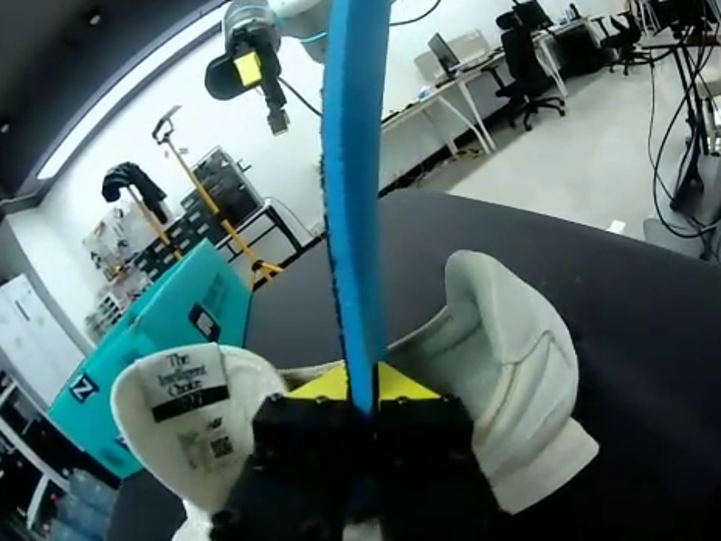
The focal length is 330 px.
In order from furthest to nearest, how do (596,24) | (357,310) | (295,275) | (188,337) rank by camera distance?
1. (596,24)
2. (295,275)
3. (188,337)
4. (357,310)

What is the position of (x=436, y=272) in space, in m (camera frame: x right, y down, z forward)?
(0.082, 0.002, 0.349)

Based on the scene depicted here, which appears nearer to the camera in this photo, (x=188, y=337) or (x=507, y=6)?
(x=188, y=337)

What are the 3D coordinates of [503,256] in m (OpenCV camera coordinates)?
(0.139, -0.012, 0.298)

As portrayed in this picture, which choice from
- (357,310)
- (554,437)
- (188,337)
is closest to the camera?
(357,310)

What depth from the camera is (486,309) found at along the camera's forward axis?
0.110m

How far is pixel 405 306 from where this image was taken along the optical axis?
33.2 centimetres

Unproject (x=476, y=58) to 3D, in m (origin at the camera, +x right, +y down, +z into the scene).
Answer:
(1.295, -2.314, 2.879)

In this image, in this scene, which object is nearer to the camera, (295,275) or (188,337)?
(188,337)

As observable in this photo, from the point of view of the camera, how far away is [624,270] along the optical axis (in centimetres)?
18.7

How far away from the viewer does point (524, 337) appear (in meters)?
0.106

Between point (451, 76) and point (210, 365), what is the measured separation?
3312mm

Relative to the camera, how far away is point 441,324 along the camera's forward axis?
0.485ft

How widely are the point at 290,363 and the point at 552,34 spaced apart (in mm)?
4080

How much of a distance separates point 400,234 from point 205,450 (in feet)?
1.349

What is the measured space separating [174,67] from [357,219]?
3.443 meters

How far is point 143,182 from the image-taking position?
207.2 cm

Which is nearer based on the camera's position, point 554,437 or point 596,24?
point 554,437

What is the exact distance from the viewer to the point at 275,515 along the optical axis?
2.01 inches

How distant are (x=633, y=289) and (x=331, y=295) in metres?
0.369

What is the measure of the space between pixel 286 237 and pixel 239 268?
545 millimetres

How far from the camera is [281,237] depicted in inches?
121.34

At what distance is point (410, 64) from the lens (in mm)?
2825
